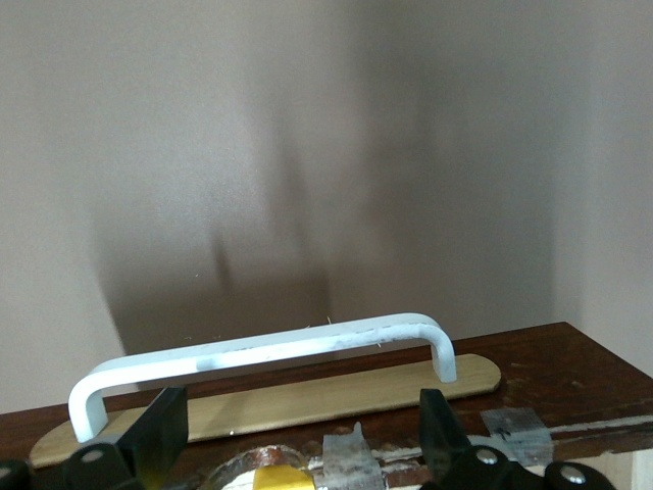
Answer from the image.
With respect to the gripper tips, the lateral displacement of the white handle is 3.7 inches to the left.
